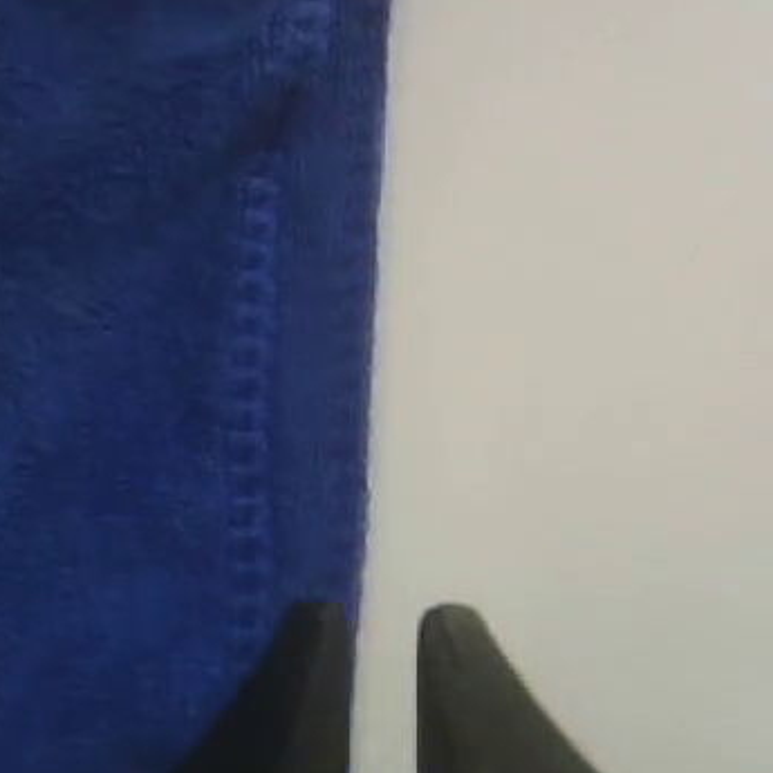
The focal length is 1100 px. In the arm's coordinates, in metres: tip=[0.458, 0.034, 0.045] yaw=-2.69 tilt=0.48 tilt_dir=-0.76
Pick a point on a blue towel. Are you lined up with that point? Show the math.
Blue towel: pixel (19, 171)
Spot straight below the gripper: (416, 642)
Error right in the picture ~ -0.057 m
Error up in the picture ~ 0.066 m
Picture right, in the arm's axes = (cos(yaw), sin(yaw)) = (cos(-2.69), sin(-2.69)) = (-0.900, -0.436)
Picture up, in the arm's axes = (-sin(yaw), cos(yaw)) = (0.436, -0.900)
Move = error right * picture right + error up * picture up = -0.057 * (-0.900, -0.436) + 0.066 * (0.436, -0.900) = (0.080, -0.035) m
Target = tip + move = (0.458, 0.034) + (0.080, -0.035) = (0.538, -0.001) m
Length of the move = sqrt(0.080**2 + (-0.035)**2) = 0.087 m
Lined up (within 0.02 m)? 0.087 >= 0.02, so no
